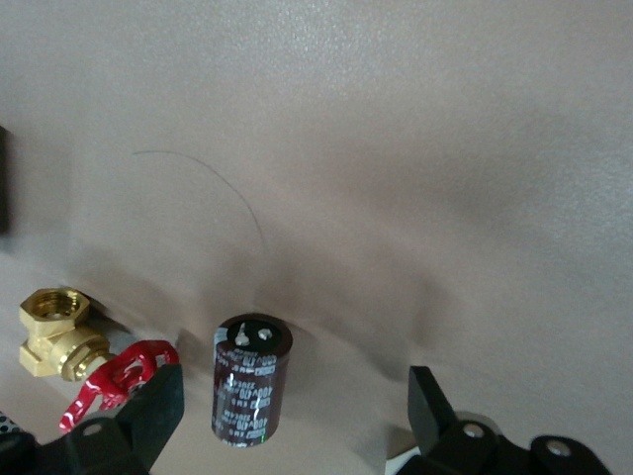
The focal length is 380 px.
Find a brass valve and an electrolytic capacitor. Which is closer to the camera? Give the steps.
Brass valve: pixel (85, 361), depth ~ 16.6 cm
Electrolytic capacitor: pixel (251, 392), depth ~ 14.2 cm
Depths: 14.2 < 16.6
Answer: electrolytic capacitor
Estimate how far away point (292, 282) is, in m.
0.154
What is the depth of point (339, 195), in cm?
13.7
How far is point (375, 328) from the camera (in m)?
0.153
